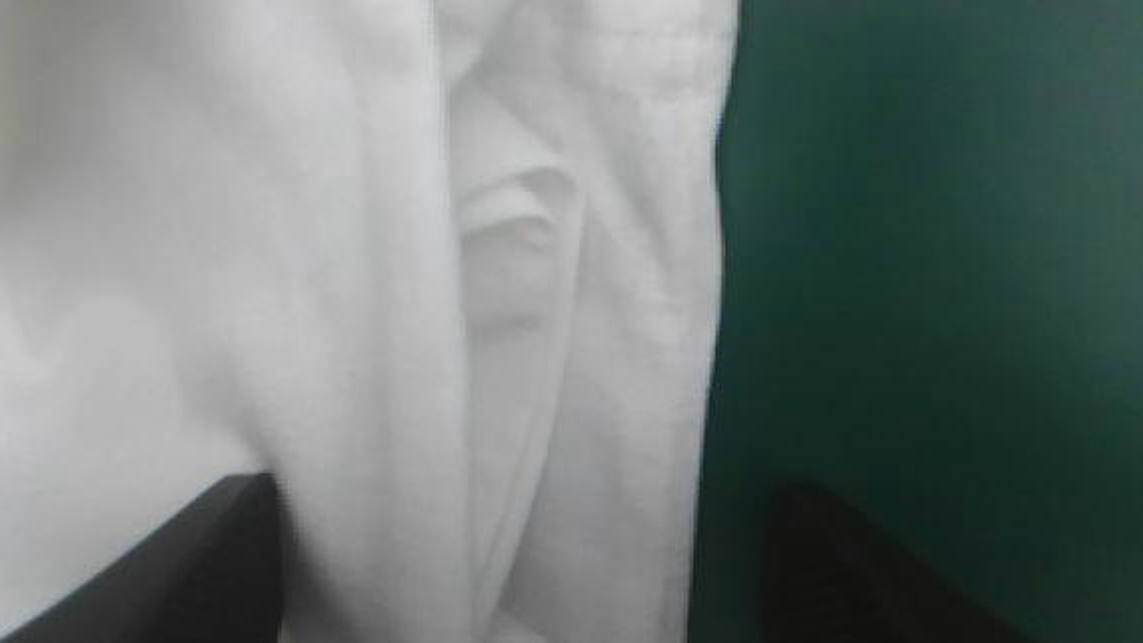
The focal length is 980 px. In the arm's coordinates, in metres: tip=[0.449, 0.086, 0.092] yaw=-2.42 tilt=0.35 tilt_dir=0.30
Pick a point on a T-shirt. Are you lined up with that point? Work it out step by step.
T-shirt: at (276, 156)
Going straight down, the gripper lands at: (527, 544)
Error right in the image ≈ -0.032 m
Error up in the image ≈ 0.047 m
Image right, in the arm's axes = (cos(yaw), sin(yaw)) = (cos(-2.42), sin(-2.42)) = (-0.751, -0.661)
Image up, in the arm's axes = (-sin(yaw), cos(yaw)) = (0.661, -0.751)
Move = error right · image right + error up · image up = -0.032 · (-0.751, -0.661) + 0.047 · (0.661, -0.751) = (0.055, -0.014) m
Target = tip + move = (0.449, 0.086) + (0.055, -0.014) = (0.504, 0.072) m
Distance to move = √(0.055² + (-0.014)²) = 0.057 m
Lined up (within 0.02 m)? 0.057 ≥ 0.02, so no
